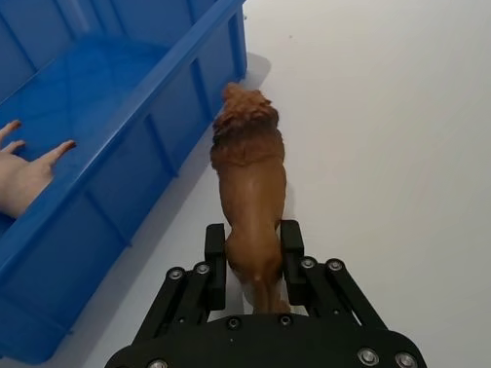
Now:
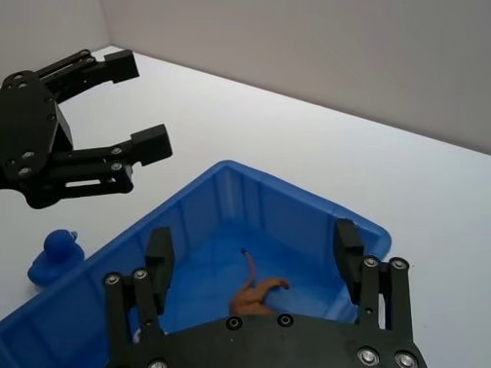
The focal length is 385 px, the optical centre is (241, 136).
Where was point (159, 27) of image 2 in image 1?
out of view
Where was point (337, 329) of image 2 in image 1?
on the gripper
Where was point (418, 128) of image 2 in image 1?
out of view
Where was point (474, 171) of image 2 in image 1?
out of view
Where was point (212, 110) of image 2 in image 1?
out of view
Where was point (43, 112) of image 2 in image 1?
out of view
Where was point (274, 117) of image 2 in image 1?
out of view
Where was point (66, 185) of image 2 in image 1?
out of view
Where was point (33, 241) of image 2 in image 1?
out of view
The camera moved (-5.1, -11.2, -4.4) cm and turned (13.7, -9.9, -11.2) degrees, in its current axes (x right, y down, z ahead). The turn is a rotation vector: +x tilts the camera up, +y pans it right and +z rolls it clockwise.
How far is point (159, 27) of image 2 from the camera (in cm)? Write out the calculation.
Same point in image 1: out of view, so can't triangulate
Estimated depth ≈ 78.0 cm
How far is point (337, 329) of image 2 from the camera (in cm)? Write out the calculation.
Same point in image 1: it moves with the camera, so can't triangulate
Estimated depth ≈ 10.7 cm
